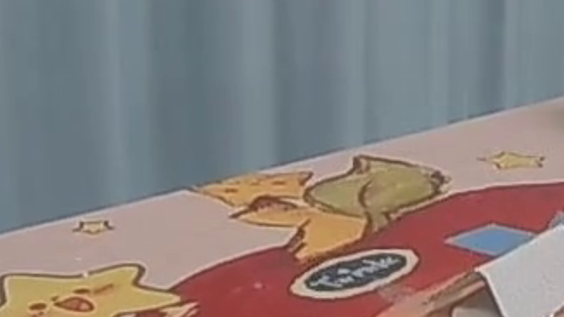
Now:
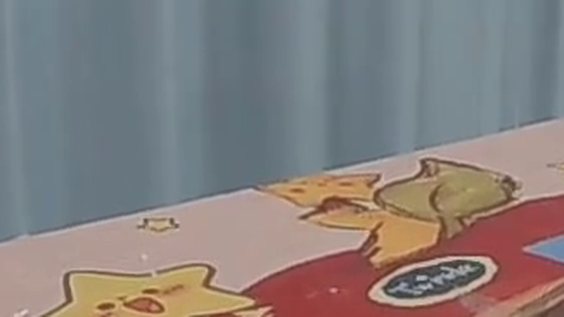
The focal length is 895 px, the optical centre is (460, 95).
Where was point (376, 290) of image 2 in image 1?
[298, 284]
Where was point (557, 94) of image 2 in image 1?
[505, 86]
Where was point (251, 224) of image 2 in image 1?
[183, 223]
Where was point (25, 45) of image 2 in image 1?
out of view
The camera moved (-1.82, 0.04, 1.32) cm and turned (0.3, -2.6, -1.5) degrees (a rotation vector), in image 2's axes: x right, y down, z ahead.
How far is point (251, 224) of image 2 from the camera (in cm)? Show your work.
In image 1: (183, 223)
Lens distortion: too large to triangulate
Estimated depth ~ 41.4 cm
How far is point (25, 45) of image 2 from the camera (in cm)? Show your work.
In image 1: out of view, so can't triangulate
Estimated depth ~ 83.0 cm
